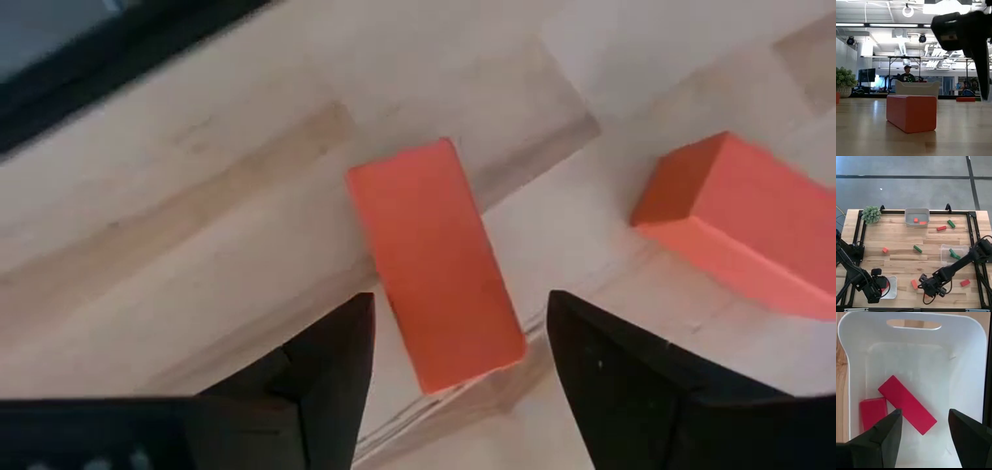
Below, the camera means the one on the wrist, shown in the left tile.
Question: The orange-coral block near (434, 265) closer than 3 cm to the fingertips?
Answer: Yes.

